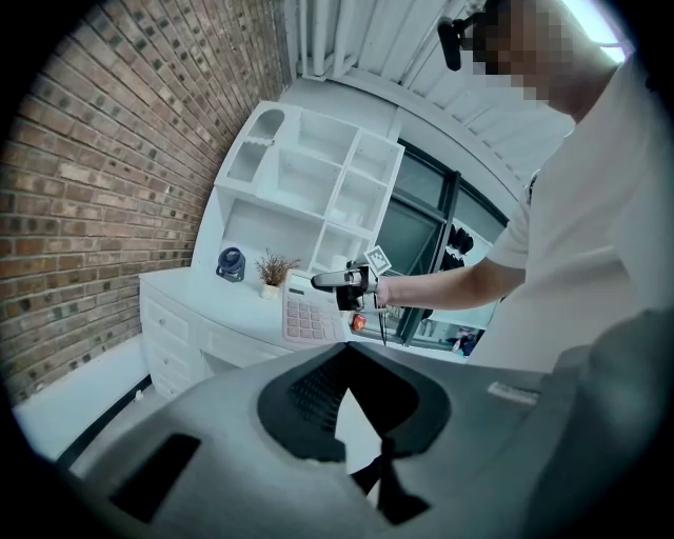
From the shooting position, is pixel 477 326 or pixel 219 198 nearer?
pixel 219 198

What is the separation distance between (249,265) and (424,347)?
84.21 inches

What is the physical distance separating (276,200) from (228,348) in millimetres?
741

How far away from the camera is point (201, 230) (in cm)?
74.2

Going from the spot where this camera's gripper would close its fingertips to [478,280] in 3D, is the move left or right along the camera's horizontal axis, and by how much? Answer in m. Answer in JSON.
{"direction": "right", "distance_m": 0.325}

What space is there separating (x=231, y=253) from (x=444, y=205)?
220.1 centimetres

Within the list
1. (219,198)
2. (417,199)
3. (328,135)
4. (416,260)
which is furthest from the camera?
(416,260)

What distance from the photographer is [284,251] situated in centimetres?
109.1

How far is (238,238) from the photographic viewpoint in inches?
40.92

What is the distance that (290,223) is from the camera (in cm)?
107.5

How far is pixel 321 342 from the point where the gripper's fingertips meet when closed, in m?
0.168

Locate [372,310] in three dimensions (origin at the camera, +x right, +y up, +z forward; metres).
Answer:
(0.073, -0.098, 0.354)

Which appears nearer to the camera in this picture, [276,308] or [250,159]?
[276,308]

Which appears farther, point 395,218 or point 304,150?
point 395,218

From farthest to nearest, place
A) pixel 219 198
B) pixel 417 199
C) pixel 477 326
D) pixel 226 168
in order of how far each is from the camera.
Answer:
1. pixel 477 326
2. pixel 417 199
3. pixel 219 198
4. pixel 226 168

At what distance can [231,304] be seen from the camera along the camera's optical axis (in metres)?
0.603

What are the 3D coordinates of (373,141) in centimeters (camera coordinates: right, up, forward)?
(21.4, 82.6, 86.9)

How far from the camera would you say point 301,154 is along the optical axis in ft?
2.577

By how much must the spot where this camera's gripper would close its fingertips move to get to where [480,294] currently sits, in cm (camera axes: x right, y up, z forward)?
(33.2, -1.2, 20.0)

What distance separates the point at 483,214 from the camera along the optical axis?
1.801 meters

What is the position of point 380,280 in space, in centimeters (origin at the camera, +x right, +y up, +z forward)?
(9.8, -3.2, 37.9)

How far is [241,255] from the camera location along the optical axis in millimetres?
846

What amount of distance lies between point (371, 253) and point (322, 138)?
1123 mm

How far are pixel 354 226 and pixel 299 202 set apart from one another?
0.460 meters

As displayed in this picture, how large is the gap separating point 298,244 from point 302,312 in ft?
2.910

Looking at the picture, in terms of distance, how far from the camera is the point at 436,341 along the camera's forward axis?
1.981 m

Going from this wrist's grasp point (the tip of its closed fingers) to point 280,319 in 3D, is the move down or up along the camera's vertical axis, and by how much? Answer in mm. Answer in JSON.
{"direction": "down", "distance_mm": 176}
